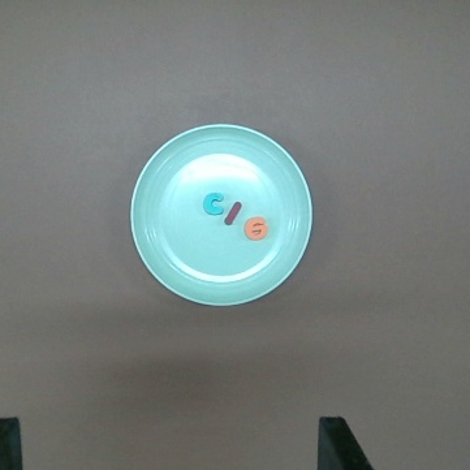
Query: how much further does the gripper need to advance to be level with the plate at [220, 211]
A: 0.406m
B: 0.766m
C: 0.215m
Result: A
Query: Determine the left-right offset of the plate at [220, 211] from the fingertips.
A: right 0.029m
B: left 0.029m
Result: A
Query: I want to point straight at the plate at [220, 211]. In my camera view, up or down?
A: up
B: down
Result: A
